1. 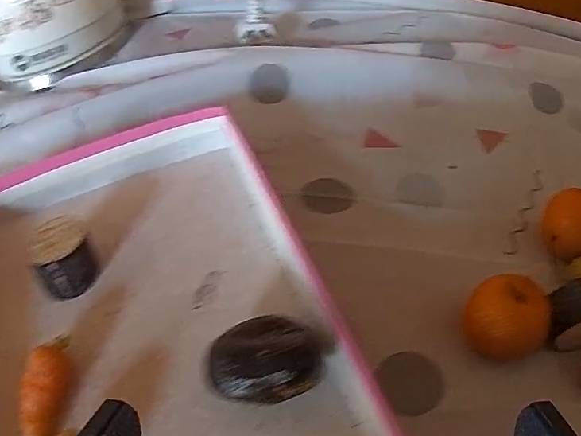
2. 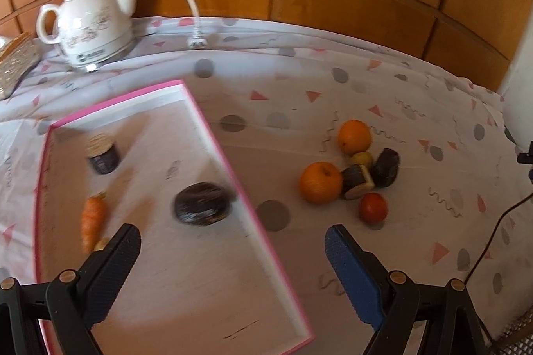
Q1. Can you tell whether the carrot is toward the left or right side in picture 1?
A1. Left.

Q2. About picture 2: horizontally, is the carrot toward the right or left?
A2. Left.

